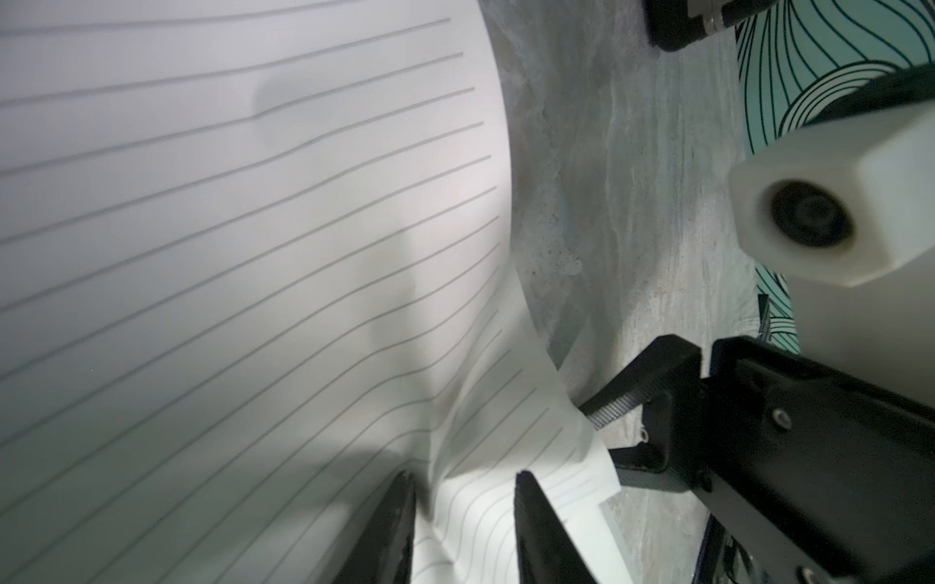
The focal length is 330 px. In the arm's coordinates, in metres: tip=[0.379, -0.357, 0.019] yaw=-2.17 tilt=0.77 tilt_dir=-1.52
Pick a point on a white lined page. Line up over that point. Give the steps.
White lined page: pixel (252, 226)
Going straight down, the gripper lands at: (442, 465)
Gap right in the picture ≈ -0.050 m
Gap up in the picture ≈ 0.065 m
Picture right, in the arm's axes = (cos(yaw), sin(yaw)) = (cos(-2.17), sin(-2.17)) = (-0.564, -0.826)
Picture up, in the arm's axes = (-sin(yaw), cos(yaw)) = (0.826, -0.564)
Move = gap right * picture right + gap up * picture up = -0.050 * (-0.564, -0.826) + 0.065 * (0.826, -0.564) = (0.082, 0.005) m
Target = tip + move = (0.379, -0.357) + (0.082, 0.005) = (0.461, -0.352) m
Distance to move = sqrt(0.082^2 + 0.005^2) = 0.082 m
Lined up to begin with (within 0.02 m)? 0.082 >= 0.02, so no
